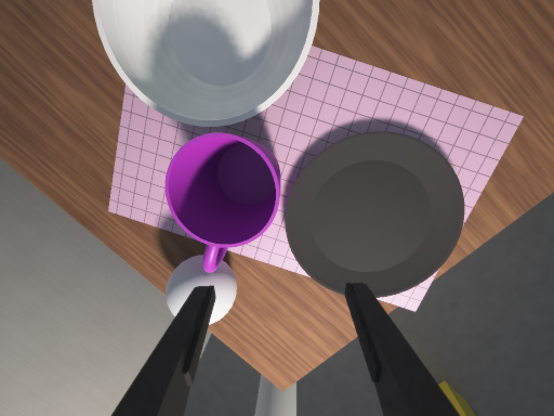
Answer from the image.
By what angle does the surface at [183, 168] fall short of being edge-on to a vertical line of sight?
2°

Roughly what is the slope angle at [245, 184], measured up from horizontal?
0°

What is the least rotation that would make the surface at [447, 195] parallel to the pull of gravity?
70°

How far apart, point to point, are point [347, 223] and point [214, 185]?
136 millimetres

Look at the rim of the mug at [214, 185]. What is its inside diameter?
70 millimetres

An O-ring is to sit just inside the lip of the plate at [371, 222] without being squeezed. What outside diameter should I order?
163 millimetres

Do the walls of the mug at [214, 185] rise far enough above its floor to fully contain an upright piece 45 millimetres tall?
Yes

